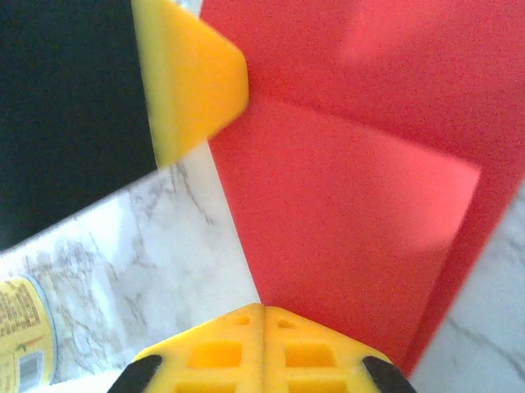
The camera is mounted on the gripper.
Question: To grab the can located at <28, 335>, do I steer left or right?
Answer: left

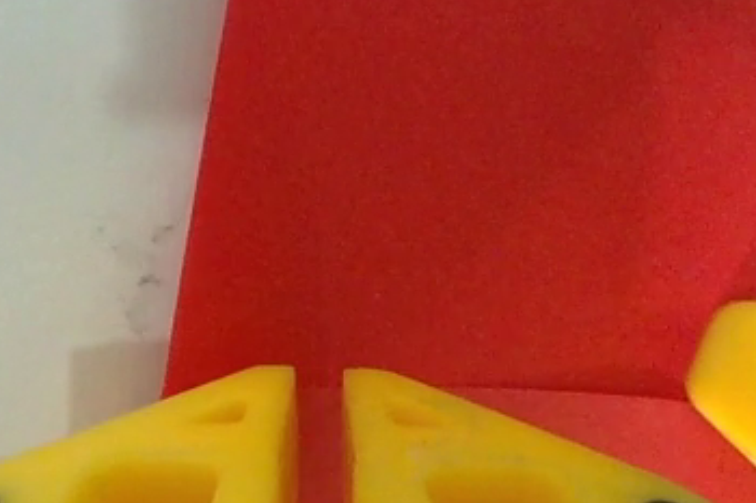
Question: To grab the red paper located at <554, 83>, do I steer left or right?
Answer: right

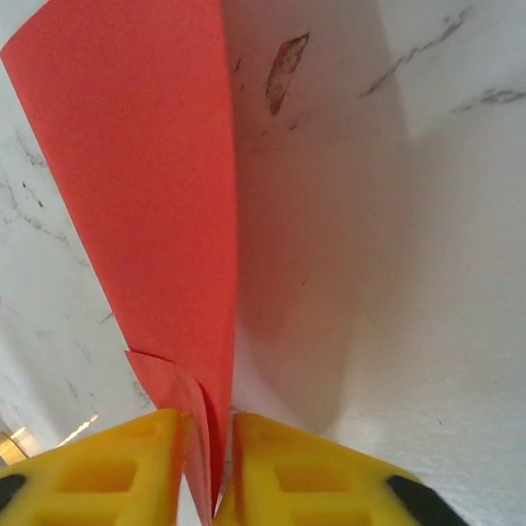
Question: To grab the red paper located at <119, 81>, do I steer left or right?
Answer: left

